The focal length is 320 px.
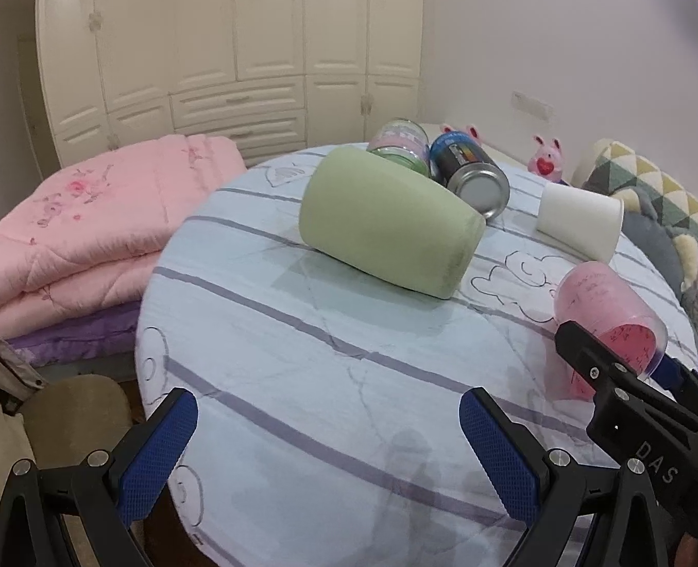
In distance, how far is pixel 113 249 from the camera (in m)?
0.561

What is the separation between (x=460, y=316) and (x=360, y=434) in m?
0.099

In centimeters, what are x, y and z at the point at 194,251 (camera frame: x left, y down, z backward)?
(12.0, -2.6, -22.8)

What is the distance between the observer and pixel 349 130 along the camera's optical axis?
1920 mm

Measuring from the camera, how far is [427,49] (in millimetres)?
1629

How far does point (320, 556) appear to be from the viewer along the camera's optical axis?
85mm

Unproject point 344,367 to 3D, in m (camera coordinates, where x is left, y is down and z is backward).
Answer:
(0.002, 0.042, -0.156)

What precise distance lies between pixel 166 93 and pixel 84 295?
141.6cm

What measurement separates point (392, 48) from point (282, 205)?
6.590 ft

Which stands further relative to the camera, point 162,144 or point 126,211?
point 162,144

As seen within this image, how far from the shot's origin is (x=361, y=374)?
15.4cm

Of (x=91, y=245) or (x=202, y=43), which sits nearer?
(x=91, y=245)

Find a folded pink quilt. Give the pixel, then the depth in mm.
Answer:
(91, 239), 529 mm

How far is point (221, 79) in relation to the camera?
1.425 metres

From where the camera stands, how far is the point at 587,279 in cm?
14.8

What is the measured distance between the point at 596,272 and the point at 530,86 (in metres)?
1.472

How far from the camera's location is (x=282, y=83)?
1.578m

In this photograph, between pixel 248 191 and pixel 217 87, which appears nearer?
pixel 248 191
